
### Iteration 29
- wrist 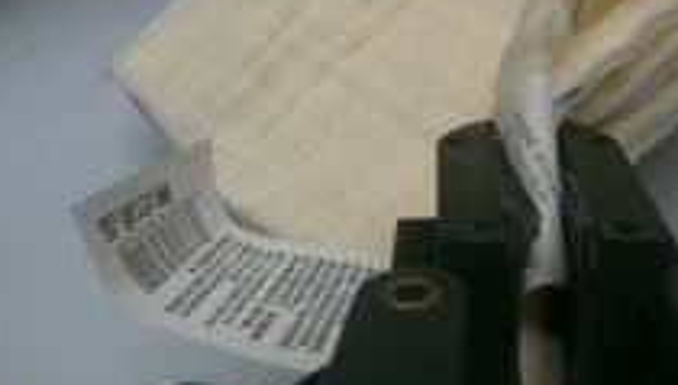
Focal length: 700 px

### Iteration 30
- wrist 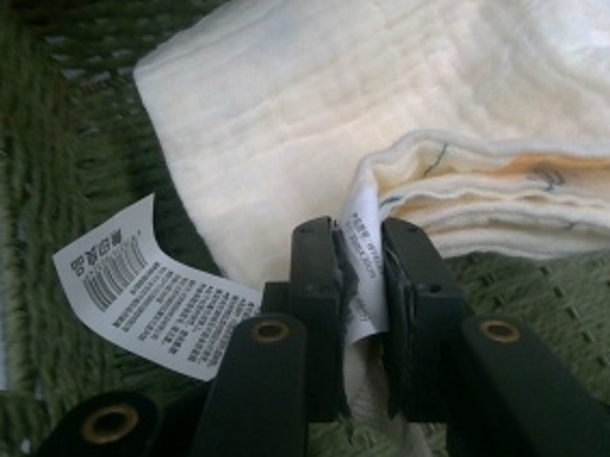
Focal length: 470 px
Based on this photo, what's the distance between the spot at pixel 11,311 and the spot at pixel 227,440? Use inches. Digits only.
4.3
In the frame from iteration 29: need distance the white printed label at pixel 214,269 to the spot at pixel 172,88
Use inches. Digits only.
2.8
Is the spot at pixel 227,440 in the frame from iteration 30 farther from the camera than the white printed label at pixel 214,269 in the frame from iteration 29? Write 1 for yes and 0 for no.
0
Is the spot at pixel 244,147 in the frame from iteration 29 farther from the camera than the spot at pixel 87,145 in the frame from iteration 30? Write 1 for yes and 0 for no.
0
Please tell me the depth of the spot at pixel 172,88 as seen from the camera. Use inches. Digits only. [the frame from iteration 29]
7.2
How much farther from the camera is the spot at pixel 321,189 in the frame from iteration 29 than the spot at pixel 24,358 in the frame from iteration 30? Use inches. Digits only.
1.0
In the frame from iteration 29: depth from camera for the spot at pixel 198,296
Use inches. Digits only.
4.7
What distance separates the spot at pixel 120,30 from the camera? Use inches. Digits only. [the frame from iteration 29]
9.0
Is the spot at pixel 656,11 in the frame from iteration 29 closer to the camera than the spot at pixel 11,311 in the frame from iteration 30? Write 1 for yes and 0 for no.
1
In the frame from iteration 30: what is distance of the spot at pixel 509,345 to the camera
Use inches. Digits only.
2.6
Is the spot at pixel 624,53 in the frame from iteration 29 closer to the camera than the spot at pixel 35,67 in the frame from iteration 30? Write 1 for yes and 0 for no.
1
